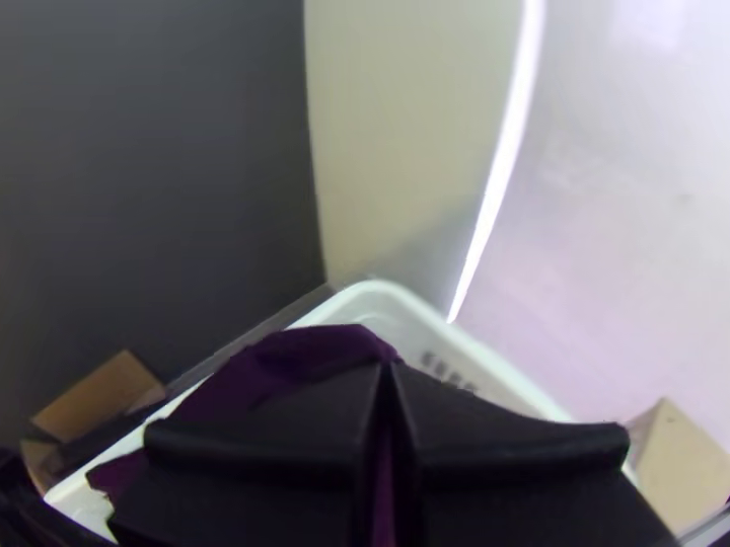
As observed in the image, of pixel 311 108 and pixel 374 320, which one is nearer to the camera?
pixel 374 320

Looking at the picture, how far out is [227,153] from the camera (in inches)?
30.13

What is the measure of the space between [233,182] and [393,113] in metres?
0.441

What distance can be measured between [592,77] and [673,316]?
13.92 inches

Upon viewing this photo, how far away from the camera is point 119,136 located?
21.22 inches

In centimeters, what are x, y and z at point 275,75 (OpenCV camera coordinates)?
(-22.0, -47.3, 72.2)

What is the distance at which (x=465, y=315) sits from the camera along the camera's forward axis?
756mm

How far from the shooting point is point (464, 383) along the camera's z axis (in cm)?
36.8

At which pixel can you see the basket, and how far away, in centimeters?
(380, 292), 41.2 centimeters

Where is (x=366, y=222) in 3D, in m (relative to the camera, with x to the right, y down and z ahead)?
(0.003, -0.134, 0.908)

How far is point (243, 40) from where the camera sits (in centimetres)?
60.7

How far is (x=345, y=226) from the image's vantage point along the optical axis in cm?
101.6

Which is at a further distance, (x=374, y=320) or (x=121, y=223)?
(x=121, y=223)

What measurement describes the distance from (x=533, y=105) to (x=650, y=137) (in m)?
0.173

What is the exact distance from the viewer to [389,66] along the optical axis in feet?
1.890

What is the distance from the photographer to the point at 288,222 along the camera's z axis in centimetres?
104.7

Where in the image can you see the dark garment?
(292, 349)

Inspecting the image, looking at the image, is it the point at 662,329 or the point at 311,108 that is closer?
the point at 662,329

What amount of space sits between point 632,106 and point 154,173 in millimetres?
867
